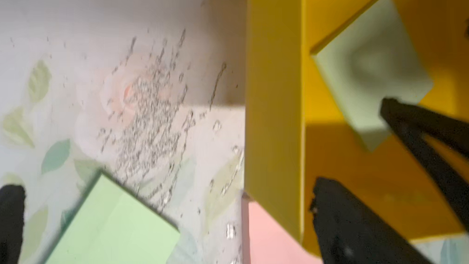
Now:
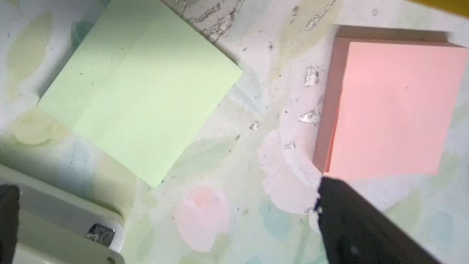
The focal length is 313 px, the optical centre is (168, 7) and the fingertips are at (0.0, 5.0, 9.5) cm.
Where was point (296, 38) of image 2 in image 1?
[215, 202]
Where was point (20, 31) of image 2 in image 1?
[26, 222]
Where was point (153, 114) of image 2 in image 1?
out of view
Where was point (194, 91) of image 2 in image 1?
[148, 254]
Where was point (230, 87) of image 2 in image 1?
[174, 247]
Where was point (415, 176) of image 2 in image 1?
out of view
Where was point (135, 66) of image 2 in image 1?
[106, 240]
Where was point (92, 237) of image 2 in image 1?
out of view
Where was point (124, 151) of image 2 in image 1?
out of view
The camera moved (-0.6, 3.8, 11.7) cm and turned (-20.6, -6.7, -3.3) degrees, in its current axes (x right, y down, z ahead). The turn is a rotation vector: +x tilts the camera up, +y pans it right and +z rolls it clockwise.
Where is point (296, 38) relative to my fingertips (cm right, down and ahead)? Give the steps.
Same point in image 1: (215, 202)
Lens distortion: small
With the camera's turn undone = (215, 202) rotated by (20.6, 6.7, 3.3) degrees = (237, 75)
Disparity in x = 237 − 296 = -59 px
Pixels from centre = 237 − 168 = 69 px
Depth = (focal length × move right − pixels from centre × move ahead) / disparity = (313 × (-0.6) − 69 × 11.7) / (-59) = (-187.8 − 807.3) / (-59) = -995.1 / (-59) = 16.9 cm
Right of the camera ≈ 6.9 cm
Down from the camera ≈ 1.5 cm
Offset = (right, down, depth) − fingertips = (6.9, 1.5, 16.9) − (0.0, 5.0, 9.5) = (6.9, -3.5, 7.4) cm
Would closing now pinch that exact spot? no
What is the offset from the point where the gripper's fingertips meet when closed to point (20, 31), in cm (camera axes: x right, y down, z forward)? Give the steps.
Same point in image 1: (26, 222)
Lens distortion: small
With the camera's turn undone = (26, 222) rotated by (20.6, 6.7, 3.3) degrees = (78, 74)
Disparity in x = 78 − 20 = 58 px
Pixels from centre = 78 − 168 = -90 px
Depth = (focal length × move right − pixels from centre × move ahead) / disparity = (313 × (-0.6) − (-90) × 11.7) / 58 = (-187.8 − (-1053)) / 58 = 865.2 / 58 = 14.9 cm
Right of the camera = (x − centre x) × depth / focal length = (20 − 168) × 14.9 / 313 = -7.0 cm
Down from the camera = (y − centre y) × depth / focal length = (31 − 7) × 14.9 / 313 = 1.1 cm
Offset = (right, down, depth) − fingertips = (-7.0, 1.1, 14.9) − (0.0, 5.0, 9.5) = (-7.0, -3.9, 5.4) cm
Would closing now pinch that exact spot? no
